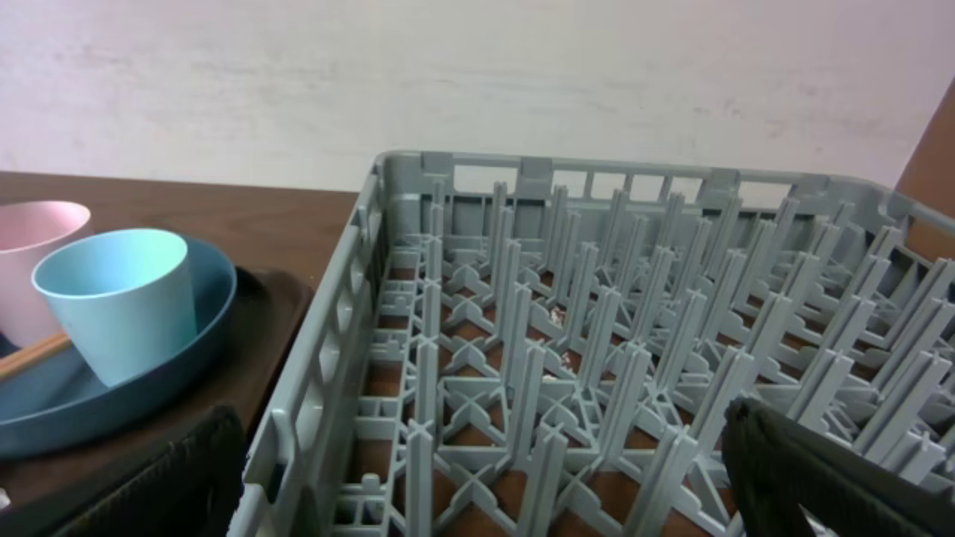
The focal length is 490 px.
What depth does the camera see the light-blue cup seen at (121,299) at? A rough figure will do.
Approximately 0.26 metres.
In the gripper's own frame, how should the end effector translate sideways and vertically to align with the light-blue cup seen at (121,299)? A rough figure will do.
It's 0.19 metres to the left and 0.05 metres down in the gripper's frame.
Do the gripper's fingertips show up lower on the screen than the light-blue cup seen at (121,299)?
Yes.
